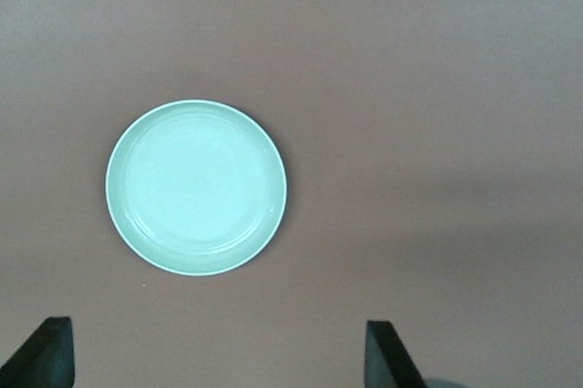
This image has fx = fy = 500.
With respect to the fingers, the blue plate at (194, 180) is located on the left.
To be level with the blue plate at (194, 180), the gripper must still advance 402 millimetres.
